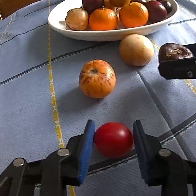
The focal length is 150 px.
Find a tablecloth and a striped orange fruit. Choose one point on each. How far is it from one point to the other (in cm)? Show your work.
Tablecloth: at (6, 73), depth: about 21.5 cm
Striped orange fruit: at (97, 78), depth: about 14.5 cm
Difference in the image plane: about 17.5 cm
Depth difference = 21.5 - 14.5 = 7.0 cm
Total distance = sqrt(difference in the image plane^2 + depth difference^2) = sqrt(17.5^2 + 7.0^2) = 18.8 cm
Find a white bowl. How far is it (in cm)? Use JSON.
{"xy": [111, 32], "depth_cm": 18.3}
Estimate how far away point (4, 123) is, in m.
0.15
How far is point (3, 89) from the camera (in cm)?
19.2
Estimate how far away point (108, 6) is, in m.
0.23
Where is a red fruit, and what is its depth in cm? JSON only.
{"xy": [113, 139], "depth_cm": 10.7}
